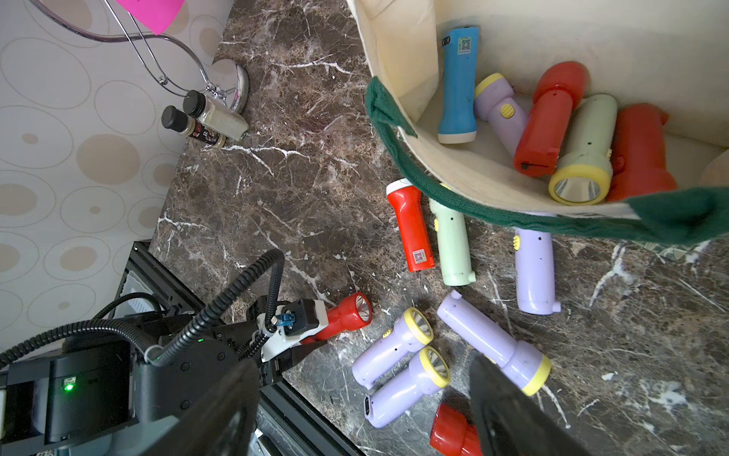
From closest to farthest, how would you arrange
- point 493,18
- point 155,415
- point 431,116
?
point 155,415 → point 493,18 → point 431,116

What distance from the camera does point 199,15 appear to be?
60.1 centimetres

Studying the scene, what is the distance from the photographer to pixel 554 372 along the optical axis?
11.41 inches

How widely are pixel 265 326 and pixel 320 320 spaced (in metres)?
0.06

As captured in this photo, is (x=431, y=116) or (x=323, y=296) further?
(x=323, y=296)

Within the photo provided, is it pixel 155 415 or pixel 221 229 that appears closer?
pixel 155 415

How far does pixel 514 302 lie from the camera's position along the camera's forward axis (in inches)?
12.33

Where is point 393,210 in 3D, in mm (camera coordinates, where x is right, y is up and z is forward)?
(46, 22, 387)

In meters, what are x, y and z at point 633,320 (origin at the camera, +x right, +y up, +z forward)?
(0.284, -0.092, 0.268)

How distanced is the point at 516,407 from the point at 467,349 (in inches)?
11.58

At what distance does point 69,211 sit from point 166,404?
0.60 m

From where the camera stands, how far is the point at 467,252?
313 millimetres

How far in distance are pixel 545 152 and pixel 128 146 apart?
78.7 cm

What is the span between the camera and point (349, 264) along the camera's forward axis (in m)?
0.41

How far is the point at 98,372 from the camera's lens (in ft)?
0.70

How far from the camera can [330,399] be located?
397 mm

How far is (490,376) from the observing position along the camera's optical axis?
8.2cm

